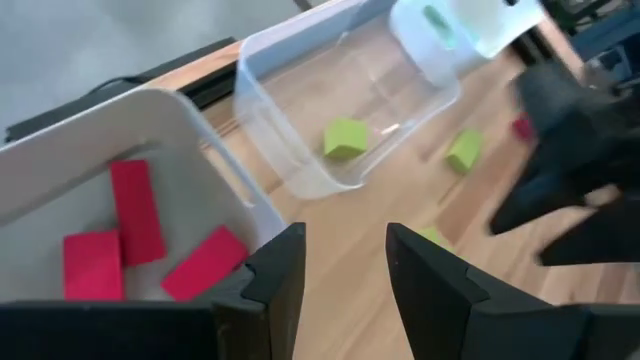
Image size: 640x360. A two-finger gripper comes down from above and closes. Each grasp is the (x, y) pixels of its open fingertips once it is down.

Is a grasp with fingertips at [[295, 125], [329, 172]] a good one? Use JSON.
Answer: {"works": false, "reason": "slips"}

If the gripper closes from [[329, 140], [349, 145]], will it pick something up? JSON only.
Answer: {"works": false, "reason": "too_narrow"}

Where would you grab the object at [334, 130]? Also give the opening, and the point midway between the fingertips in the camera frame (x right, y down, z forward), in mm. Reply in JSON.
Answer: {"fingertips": [[326, 119], [358, 164]], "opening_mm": 56, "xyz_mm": [20, -41, 328]}

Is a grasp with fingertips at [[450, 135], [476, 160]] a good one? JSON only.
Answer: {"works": true}

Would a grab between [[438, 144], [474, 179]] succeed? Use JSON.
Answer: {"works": true}

